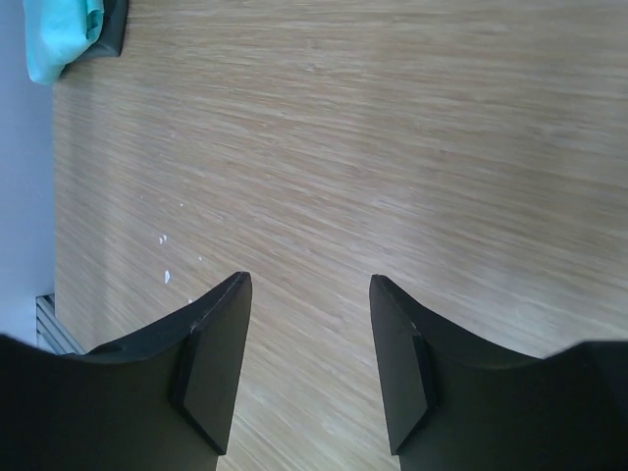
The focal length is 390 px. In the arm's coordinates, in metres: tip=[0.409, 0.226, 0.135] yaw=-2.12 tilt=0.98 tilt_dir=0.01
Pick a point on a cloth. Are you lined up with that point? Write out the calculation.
Cloth: at (62, 28)
Where the gripper would land if it went straight down: (424, 252)
Offset right in the image: about -0.380 m
Offset up in the image: about 0.211 m
Image right, in the arm's axes = (cos(yaw), sin(yaw)) = (cos(-2.12), sin(-2.12)) = (-0.522, -0.853)
Image up, in the arm's axes = (-sin(yaw), cos(yaw)) = (0.853, -0.522)
Move = offset right * image right + offset up * image up = -0.380 * (-0.522, -0.853) + 0.211 * (0.853, -0.522) = (0.378, 0.214) m
New position = tip + move = (0.409, 0.226) + (0.378, 0.214) = (0.787, 0.440) m
Distance to move = sqrt(0.378^2 + 0.214^2) = 0.434 m
Lined up (within 0.02 m)? 0.434 >= 0.02, so no
